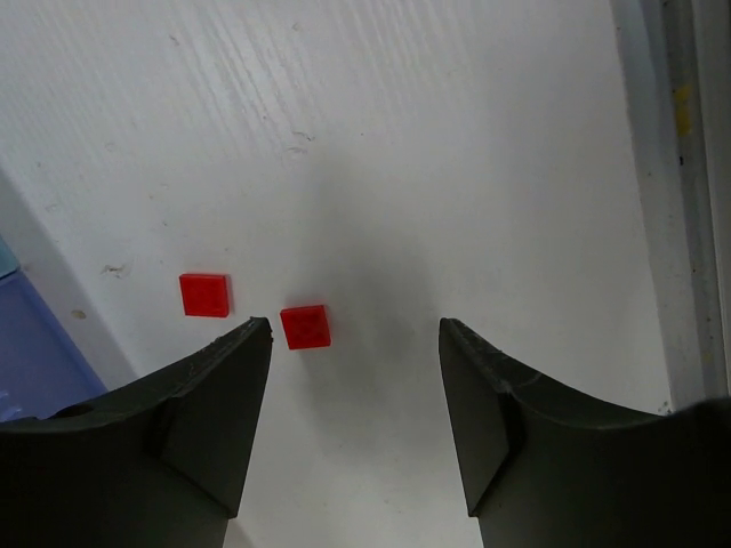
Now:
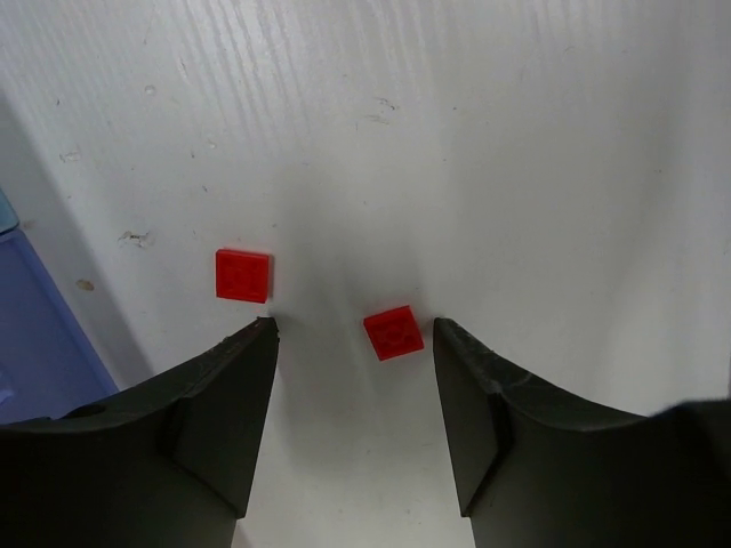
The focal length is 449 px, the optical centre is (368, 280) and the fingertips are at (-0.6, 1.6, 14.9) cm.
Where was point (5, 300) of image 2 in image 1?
[10, 332]
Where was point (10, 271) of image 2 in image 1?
[14, 307]
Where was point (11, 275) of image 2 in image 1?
[15, 310]
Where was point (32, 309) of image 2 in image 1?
[35, 338]
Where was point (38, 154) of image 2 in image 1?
[28, 208]
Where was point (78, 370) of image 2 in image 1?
[78, 387]
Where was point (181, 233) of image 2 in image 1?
[150, 263]
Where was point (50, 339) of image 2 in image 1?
[52, 362]
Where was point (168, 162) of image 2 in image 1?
[132, 204]
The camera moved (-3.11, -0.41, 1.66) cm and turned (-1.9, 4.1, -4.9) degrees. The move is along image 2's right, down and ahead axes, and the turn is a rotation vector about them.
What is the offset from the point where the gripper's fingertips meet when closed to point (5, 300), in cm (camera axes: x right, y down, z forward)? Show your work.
Match in image 1: (10, 332)
Lens distortion: small
Corrected for the turn = (10, 332) rotated by (1.9, -4.1, 4.9) degrees = (-48, 286)
Parallax in x = -48 - 5 = -53 px
Pixels from centre = -48 - 368 = -416 px
Depth = (focal length × move right - pixels from centre × move ahead) / parallax = (449 × (-3.11) - (-416) × 1.66) / (-53) = (-1396.39 - (-690.56)) / (-53) = -705.83 / (-53) = 13.3 cm
Right of the camera ≈ -10.9 cm
Down from the camera ≈ 0.6 cm
From the fingertips = (right, down, depth) - fingertips = (-10.9, 0.6, 13.3) - (-0.6, 1.6, 14.9) = (-10.3, -1.0, -1.6) cm
If I closed now, would that point be between the fingertips? no
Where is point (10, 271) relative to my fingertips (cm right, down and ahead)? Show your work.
Match in image 1: (14, 307)
Lens distortion: small
Corrected for the turn = (14, 307) rotated by (1.9, -4.1, 4.9) degrees = (-42, 260)
Parallax in x = -42 - 10 = -52 px
Pixels from centre = -42 - 368 = -410 px
Depth = (focal length × move right - pixels from centre × move ahead) / parallax = (449 × (-3.11) - (-410) × 1.66) / (-52) = (-1396.39 - (-680.6)) / (-52) = -715.79 / (-52) = 13.8 cm
Right of the camera ≈ -11.2 cm
Down from the camera ≈ -0.3 cm
From the fingertips = (right, down, depth) - fingertips = (-11.2, -0.3, 13.8) - (-0.6, 1.6, 14.9) = (-10.6, -1.9, -1.1) cm
If I closed now, would that point be between the fingertips? no
